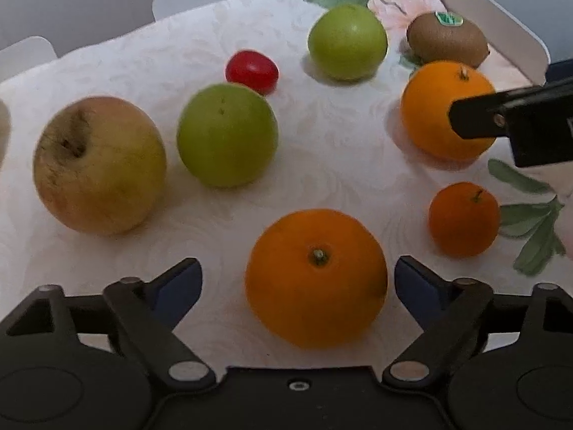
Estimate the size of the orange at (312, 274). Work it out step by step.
True size ≈ 5.3 cm
Edges: (256, 243), (378, 312)
Size in the image = √((378 − 256)² + (312 − 243)²) = 140 px
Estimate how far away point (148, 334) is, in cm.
7.1
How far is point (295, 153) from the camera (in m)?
0.216
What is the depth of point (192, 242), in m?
0.184
